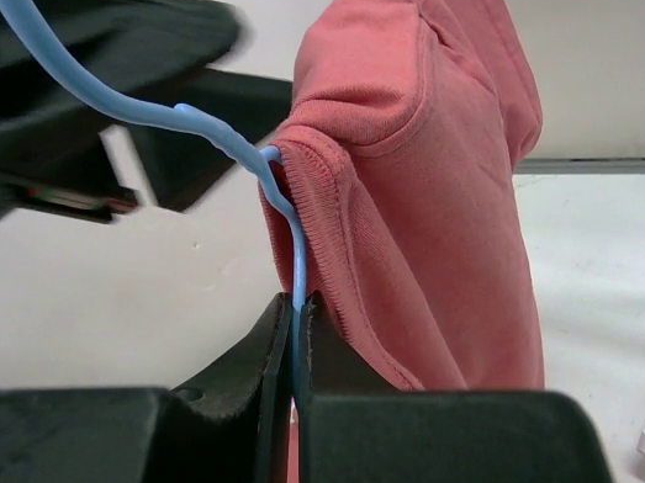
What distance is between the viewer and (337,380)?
3.26 inches

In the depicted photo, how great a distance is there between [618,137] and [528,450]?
74.5cm

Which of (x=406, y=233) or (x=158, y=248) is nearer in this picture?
(x=406, y=233)

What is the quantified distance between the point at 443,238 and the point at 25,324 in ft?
2.055

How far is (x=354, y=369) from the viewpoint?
88 millimetres

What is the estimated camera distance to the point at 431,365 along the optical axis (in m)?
0.164

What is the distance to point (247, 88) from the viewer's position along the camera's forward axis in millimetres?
190

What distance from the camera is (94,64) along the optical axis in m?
0.141

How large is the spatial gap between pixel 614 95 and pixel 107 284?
71.5 cm

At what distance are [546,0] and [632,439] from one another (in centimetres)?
50.9

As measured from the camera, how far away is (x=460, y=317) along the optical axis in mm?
197

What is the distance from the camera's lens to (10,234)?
0.600 m

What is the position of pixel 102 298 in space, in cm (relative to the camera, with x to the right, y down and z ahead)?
(-30.4, 7.9, 66.7)

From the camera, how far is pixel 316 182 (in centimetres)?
13.0

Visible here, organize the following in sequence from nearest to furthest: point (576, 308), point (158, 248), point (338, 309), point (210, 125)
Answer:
point (210, 125) → point (338, 309) → point (576, 308) → point (158, 248)

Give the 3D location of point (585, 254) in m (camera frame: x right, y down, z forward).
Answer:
(0.301, 0.015, 0.558)

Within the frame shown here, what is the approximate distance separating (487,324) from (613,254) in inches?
16.29

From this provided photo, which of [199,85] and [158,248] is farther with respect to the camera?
[158,248]

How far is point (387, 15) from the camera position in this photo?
0.195m

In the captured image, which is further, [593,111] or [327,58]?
[593,111]

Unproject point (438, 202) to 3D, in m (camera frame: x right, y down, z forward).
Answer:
(0.040, -0.013, 0.170)

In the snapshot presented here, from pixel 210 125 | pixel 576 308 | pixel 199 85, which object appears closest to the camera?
pixel 210 125

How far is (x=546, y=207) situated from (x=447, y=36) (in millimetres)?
529
